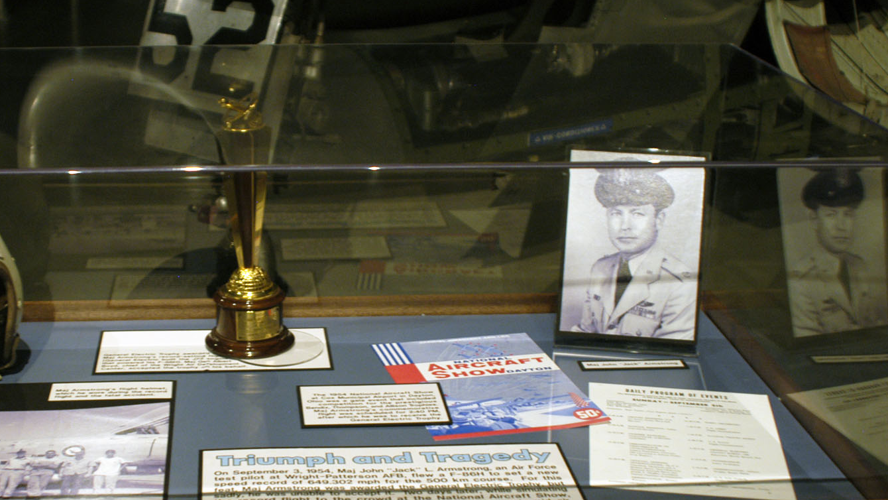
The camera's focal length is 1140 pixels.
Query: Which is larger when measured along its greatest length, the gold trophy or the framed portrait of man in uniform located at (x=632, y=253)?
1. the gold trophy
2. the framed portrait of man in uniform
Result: 1
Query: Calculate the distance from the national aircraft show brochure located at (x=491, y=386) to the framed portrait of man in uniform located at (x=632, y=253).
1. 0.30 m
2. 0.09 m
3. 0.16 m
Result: 1
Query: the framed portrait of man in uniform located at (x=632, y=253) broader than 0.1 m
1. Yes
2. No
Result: 1
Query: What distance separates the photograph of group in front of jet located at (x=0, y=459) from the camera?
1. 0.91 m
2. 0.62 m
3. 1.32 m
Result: 3
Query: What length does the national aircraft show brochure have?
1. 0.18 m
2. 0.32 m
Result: 2
